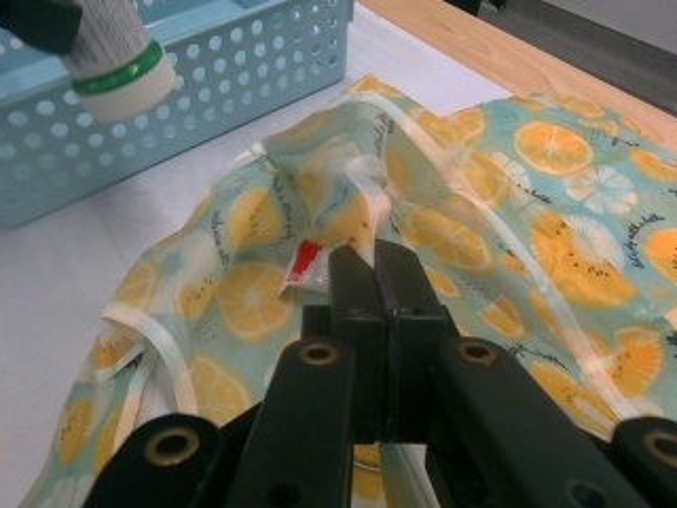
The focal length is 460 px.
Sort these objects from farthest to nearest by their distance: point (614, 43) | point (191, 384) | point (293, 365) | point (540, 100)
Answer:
point (614, 43) → point (540, 100) → point (191, 384) → point (293, 365)

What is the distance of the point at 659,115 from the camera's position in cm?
36.5

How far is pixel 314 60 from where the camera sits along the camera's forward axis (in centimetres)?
33.8

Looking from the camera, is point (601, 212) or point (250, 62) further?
point (250, 62)

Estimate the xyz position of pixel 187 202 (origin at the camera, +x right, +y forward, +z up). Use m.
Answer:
(-0.098, 0.295, 0.034)

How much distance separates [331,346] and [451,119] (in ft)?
0.92

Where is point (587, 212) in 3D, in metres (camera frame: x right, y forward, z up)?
(0.147, 0.275, 0.024)

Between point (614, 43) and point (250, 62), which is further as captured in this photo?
point (614, 43)

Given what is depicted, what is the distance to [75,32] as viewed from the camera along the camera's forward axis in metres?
0.17

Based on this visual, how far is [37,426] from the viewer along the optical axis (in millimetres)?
210

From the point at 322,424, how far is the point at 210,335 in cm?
18.8

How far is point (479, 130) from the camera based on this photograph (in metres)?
0.32

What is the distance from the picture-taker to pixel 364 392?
8.2 cm

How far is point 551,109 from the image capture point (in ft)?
1.09

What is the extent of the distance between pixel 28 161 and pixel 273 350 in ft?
0.60

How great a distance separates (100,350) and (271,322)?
0.08 meters

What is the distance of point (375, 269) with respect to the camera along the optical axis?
0.10 m
